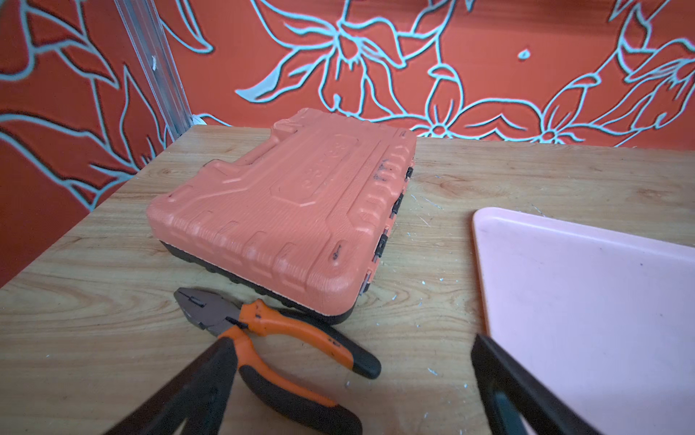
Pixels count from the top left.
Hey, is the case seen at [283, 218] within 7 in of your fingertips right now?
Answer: Yes
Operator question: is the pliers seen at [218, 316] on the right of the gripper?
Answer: No
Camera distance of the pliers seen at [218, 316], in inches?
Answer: About 7.2 in
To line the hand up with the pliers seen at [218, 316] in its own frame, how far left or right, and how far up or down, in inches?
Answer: 4.0 in left / 2.4 in down
